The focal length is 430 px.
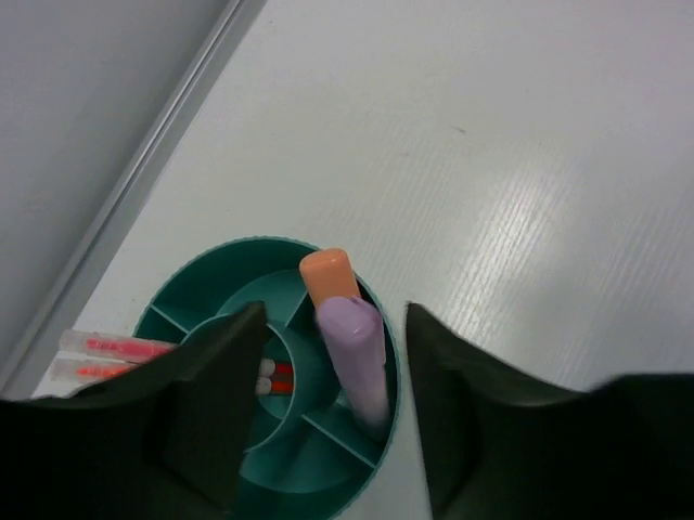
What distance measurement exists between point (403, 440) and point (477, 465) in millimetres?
229

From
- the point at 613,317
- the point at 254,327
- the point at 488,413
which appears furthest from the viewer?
the point at 613,317

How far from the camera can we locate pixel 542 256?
0.287m

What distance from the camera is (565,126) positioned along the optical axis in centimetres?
30.4

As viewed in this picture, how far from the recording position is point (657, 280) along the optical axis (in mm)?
269

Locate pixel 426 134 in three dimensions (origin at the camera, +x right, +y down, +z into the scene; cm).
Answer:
(5.8, -9.6, 32.4)

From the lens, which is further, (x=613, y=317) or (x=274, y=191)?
(x=274, y=191)

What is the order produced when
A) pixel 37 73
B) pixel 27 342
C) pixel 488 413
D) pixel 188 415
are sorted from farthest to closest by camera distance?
pixel 27 342
pixel 37 73
pixel 188 415
pixel 488 413

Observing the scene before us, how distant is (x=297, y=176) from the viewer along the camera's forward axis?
337 mm

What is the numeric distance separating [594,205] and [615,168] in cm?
3.1

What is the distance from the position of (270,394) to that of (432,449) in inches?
5.71

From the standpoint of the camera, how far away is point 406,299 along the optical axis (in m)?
0.299

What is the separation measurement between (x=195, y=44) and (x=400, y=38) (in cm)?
20.8

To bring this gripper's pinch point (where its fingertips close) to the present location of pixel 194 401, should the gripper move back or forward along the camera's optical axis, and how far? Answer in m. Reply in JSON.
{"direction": "back", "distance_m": 0.065}

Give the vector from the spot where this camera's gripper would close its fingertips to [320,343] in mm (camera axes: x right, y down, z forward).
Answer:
(-10, 27, 84)

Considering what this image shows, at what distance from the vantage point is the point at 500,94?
319 mm

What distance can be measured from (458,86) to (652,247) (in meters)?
0.178

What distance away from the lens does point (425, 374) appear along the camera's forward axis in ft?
0.362

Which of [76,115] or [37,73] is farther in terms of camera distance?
[76,115]

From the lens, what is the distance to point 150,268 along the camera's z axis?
34.5cm

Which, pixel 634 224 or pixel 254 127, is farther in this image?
pixel 254 127

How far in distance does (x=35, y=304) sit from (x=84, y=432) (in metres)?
0.420

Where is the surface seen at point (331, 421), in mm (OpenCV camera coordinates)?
(-10, 83, 218)

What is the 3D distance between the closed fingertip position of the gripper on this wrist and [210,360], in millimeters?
61

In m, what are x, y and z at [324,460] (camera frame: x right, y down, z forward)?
(-0.016, 0.123, 0.259)

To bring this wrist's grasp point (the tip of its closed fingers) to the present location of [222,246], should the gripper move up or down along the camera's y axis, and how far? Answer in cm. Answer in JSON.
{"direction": "up", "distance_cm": 2.6}

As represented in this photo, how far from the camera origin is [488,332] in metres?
0.283
